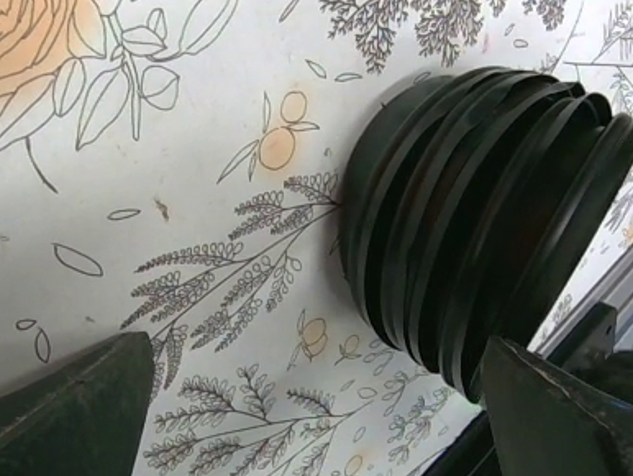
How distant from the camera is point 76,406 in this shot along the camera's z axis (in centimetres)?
10.4

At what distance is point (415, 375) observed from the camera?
243mm

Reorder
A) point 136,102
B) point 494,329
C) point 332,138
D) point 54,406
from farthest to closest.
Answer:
1. point 332,138
2. point 494,329
3. point 136,102
4. point 54,406

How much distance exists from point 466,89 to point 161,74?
0.080m

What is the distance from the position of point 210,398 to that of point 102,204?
0.065 metres

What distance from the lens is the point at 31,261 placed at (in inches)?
5.00

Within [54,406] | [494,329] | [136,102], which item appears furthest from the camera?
[494,329]

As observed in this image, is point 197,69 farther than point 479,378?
No

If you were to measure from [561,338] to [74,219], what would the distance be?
28.0 cm

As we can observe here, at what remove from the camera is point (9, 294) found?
12.6 cm

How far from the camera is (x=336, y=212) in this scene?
0.184 m

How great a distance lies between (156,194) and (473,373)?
0.090 metres

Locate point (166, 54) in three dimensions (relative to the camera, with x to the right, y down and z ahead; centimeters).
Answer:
(-3.1, -3.7, 13.4)

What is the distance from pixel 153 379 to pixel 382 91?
9.9cm

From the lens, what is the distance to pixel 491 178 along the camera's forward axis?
0.509 feet

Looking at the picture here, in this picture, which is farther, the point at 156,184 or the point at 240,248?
the point at 240,248

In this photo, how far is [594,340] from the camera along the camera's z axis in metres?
0.354

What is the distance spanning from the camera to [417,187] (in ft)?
0.530

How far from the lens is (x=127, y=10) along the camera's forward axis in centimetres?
12.6

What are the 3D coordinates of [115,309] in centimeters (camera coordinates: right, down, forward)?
(-4.5, 1.6, 14.3)

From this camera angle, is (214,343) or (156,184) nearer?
(156,184)

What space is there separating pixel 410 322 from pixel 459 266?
2.3 cm

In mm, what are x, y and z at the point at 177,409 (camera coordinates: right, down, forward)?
(-36, 45, 165)
